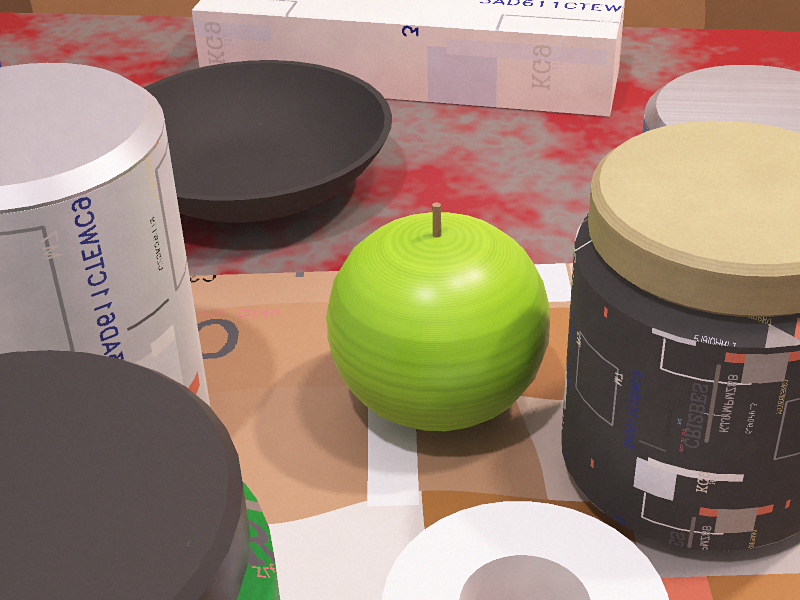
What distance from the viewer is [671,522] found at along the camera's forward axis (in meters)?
0.321

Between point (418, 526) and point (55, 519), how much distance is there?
0.171m

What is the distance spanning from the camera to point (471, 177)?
0.494 meters

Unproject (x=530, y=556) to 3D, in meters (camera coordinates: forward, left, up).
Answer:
(0.307, -0.033, -0.064)

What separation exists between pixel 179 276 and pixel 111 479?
145 mm

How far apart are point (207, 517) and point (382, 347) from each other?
15.9cm

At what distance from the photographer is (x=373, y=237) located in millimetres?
357

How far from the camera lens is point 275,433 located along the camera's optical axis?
14.72 inches

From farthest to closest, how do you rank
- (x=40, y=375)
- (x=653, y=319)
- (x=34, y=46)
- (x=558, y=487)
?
1. (x=34, y=46)
2. (x=558, y=487)
3. (x=653, y=319)
4. (x=40, y=375)

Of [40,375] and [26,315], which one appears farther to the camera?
[26,315]

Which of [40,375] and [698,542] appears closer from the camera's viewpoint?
[40,375]

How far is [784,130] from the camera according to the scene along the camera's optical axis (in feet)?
1.063

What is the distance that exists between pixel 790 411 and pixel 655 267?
0.166 feet

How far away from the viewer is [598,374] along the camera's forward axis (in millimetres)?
313

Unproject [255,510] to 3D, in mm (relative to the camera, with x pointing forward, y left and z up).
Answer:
(209, 25, -36)

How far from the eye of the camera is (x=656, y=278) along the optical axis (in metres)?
0.286

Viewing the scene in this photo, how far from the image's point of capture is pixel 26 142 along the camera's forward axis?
0.298 metres
